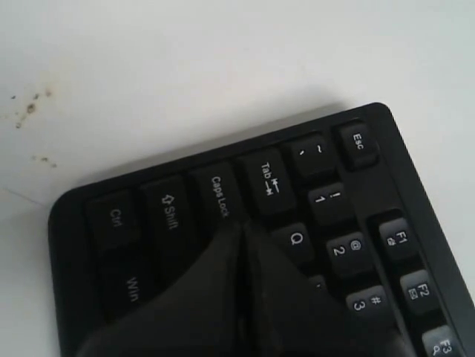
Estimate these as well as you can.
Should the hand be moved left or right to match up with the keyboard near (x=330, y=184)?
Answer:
right
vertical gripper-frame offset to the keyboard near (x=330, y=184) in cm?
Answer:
I'd say 1.8 cm up.
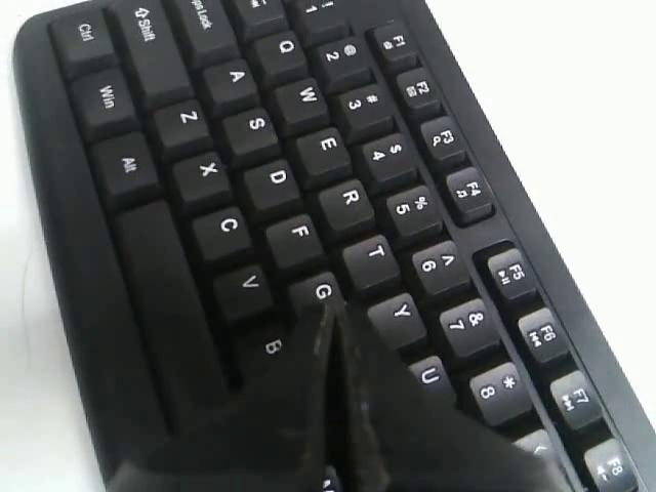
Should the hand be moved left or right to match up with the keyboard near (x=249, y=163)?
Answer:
left
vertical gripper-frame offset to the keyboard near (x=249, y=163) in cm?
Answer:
I'd say 3.7 cm up.
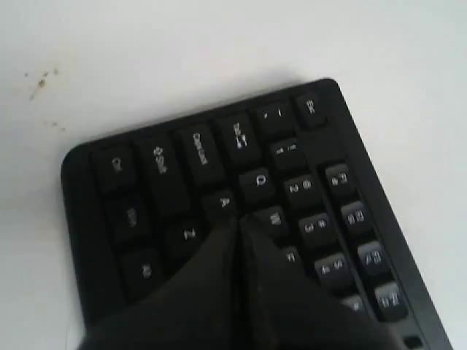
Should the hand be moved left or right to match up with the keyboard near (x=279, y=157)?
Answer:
right
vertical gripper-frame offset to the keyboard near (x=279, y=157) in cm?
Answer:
I'd say 1.7 cm up.
